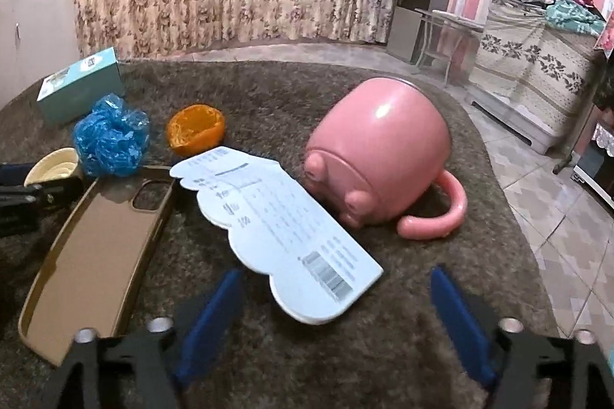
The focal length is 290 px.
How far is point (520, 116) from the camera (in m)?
1.524
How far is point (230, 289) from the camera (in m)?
0.095
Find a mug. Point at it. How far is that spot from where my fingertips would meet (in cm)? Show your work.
Where the fingertips would meet: pixel (336, 267), depth: about 12.9 cm
Mug: pixel (380, 145), depth: about 14.5 cm
Forward = object depth - fingertip depth = 14.5 - 12.9 = 1.6 cm
Right of the fingertips: about 2.3 cm
Down from the fingertips: about -5.8 cm
Total distance = sqrt(forward^2 + right^2 + down^2) = sqrt(1.6^2 + 2.3^2 + (-5.8)^2) = 6.4 cm
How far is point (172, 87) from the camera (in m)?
0.268
